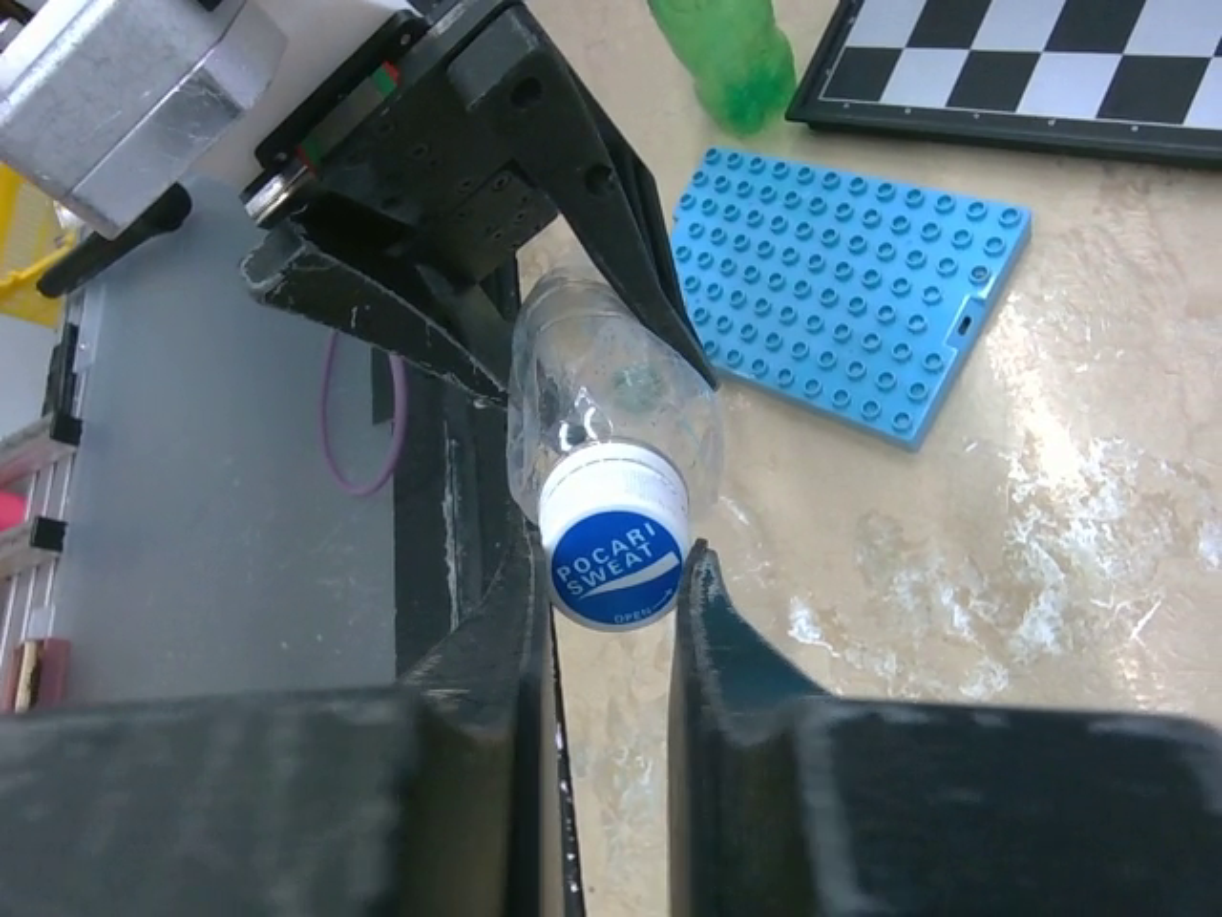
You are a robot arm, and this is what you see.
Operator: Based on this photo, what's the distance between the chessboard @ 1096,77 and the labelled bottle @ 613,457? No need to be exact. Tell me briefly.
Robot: The vector from the chessboard @ 1096,77 to the labelled bottle @ 613,457 has a length of 36 centimetres.
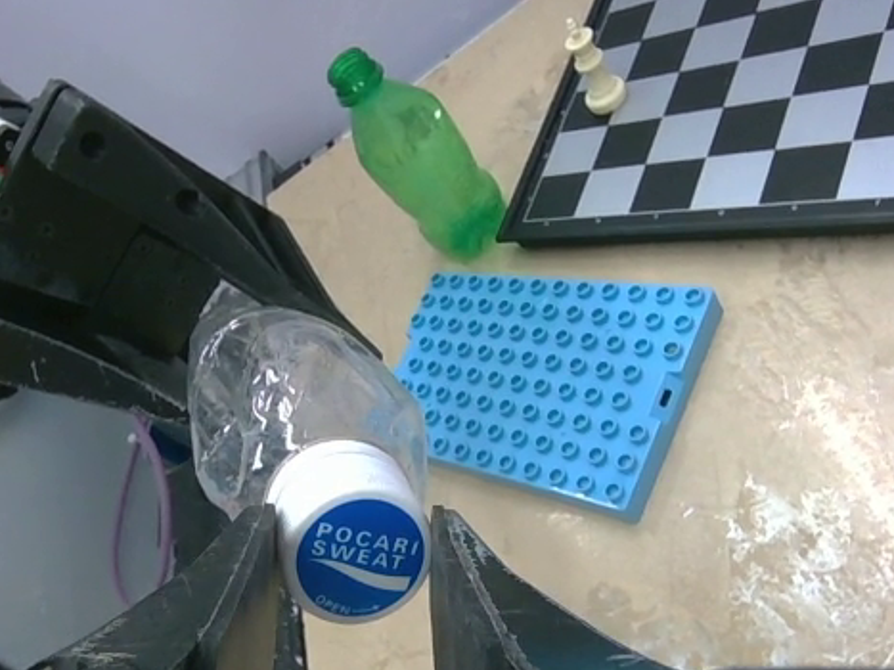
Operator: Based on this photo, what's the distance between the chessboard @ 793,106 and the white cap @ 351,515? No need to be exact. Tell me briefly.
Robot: The vector from the chessboard @ 793,106 to the white cap @ 351,515 has a length of 40 centimetres.
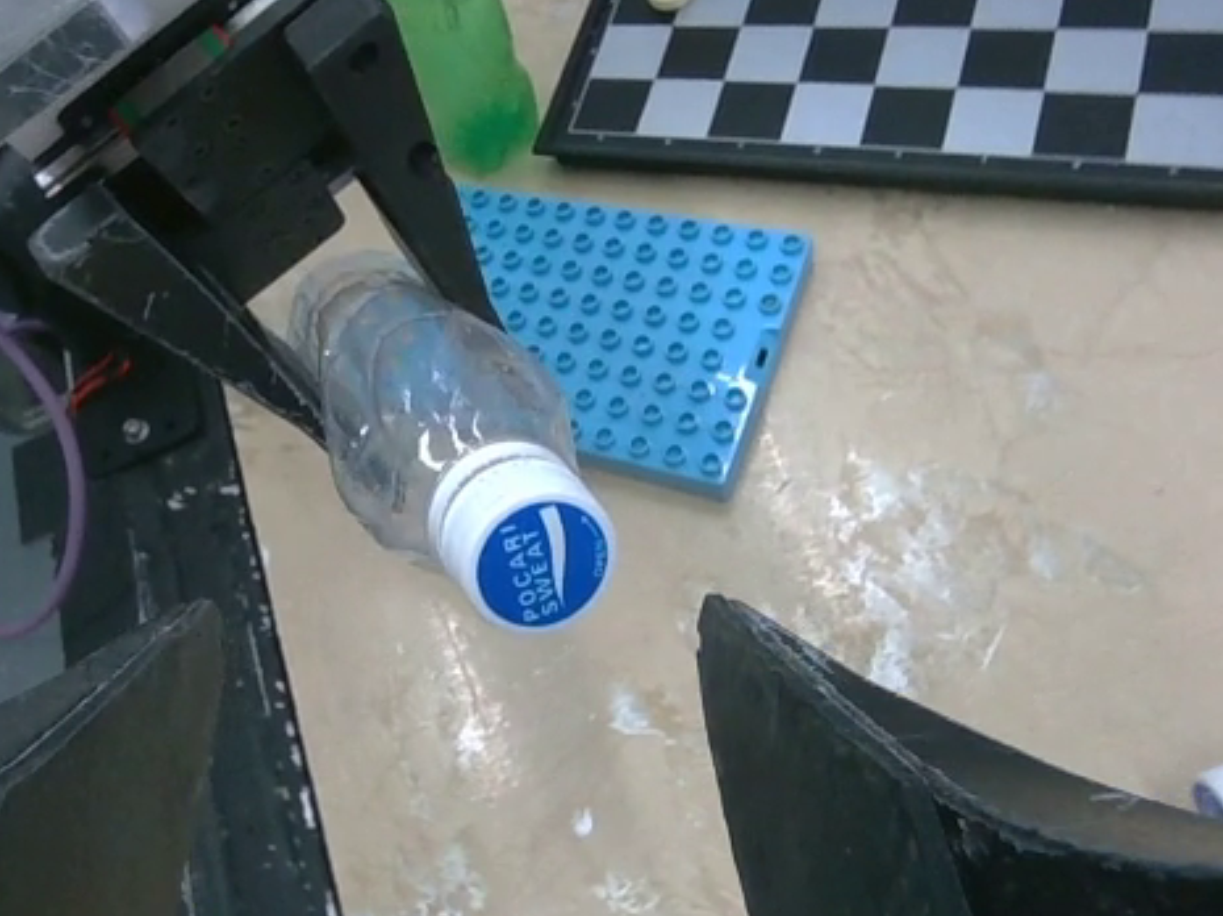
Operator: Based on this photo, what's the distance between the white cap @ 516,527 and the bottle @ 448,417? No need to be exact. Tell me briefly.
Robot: The vector from the white cap @ 516,527 to the bottle @ 448,417 has a length of 4 centimetres.
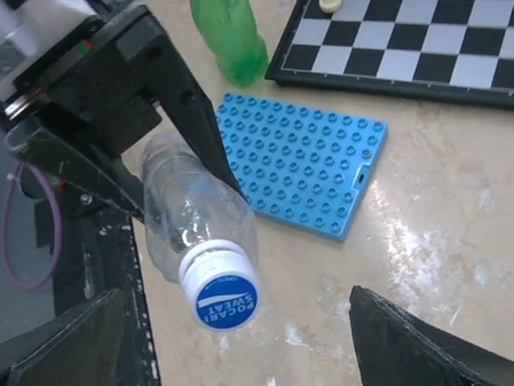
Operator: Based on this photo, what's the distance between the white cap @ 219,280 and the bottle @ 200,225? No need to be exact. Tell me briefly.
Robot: The vector from the white cap @ 219,280 to the bottle @ 200,225 has a length of 4 centimetres.
